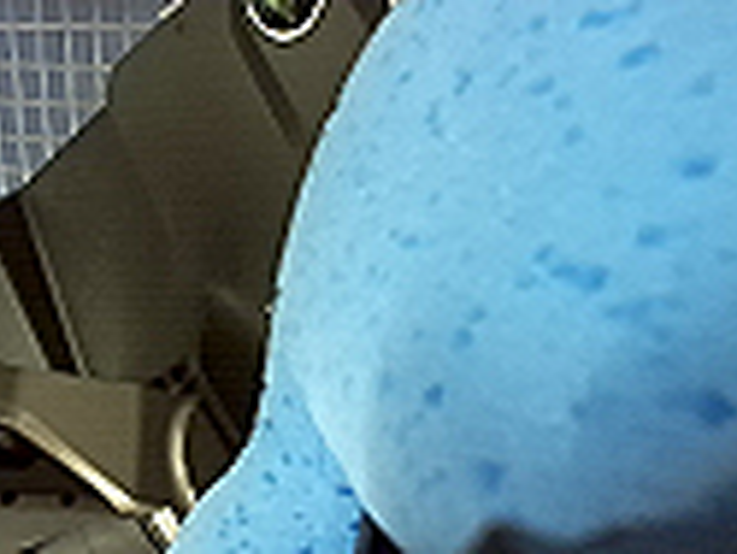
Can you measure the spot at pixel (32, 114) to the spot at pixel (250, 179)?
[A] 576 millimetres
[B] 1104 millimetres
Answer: A
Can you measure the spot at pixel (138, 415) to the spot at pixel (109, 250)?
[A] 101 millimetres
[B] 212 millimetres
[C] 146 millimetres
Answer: B
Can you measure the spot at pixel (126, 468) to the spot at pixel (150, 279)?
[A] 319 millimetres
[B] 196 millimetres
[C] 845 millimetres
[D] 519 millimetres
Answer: B
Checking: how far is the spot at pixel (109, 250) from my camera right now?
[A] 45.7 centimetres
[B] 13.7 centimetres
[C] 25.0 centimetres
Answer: A
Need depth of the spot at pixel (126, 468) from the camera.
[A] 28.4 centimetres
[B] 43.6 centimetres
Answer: A
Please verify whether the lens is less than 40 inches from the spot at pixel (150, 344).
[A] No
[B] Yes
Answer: B
